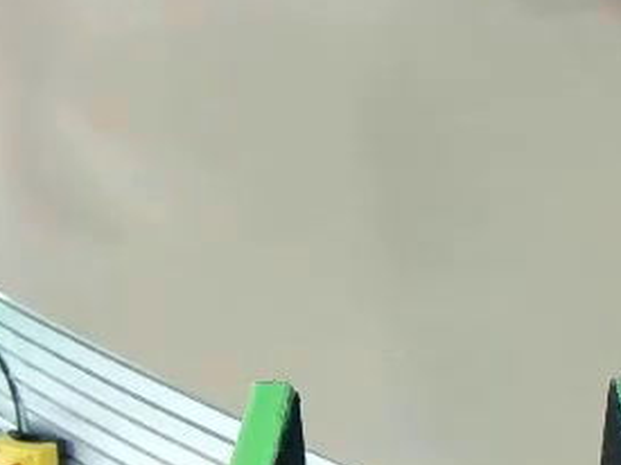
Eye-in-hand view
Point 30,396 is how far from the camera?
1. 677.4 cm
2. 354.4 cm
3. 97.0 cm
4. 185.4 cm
3.
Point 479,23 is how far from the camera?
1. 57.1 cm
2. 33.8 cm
1.
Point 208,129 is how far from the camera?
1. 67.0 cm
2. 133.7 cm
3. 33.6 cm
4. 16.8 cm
1.
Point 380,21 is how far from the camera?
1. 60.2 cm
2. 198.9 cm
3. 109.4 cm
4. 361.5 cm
1.
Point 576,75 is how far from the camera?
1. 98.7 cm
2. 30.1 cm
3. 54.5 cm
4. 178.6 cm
3.
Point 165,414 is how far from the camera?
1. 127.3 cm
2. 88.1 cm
2.
